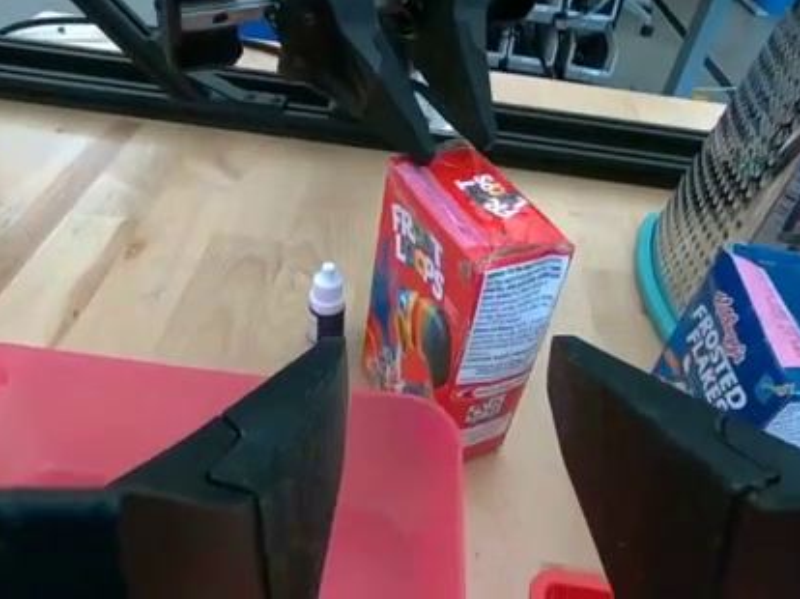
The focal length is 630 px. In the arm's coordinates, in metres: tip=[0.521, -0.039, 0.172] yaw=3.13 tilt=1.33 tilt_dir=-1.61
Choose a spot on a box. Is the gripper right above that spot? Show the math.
Box: pixel (468, 298)
Going straight down, the gripper lands: below the image
Offset right in the image ≈ 0.023 m
Offset up in the image ≈ 0.087 m
Image right, in the arm's axes = (cos(yaw), sin(yaw)) = (cos(3.13), sin(3.13)) = (-1.000, 0.012)
Image up, in the arm's axes = (-sin(yaw), cos(yaw)) = (-0.012, -1.000)
Move = offset right × image right + offset up × image up = 0.023 × (-1.000, 0.012) + 0.087 × (-0.012, -1.000) = (-0.024, -0.087) m
Goal = tip + move = (0.521, -0.039) + (-0.024, -0.087) = (0.497, -0.126) m
Distance to move = √((-0.024)² + (-0.087)²) = 0.090 m
Lined up (within 0.02 m)? 0.090 ≥ 0.02, so no
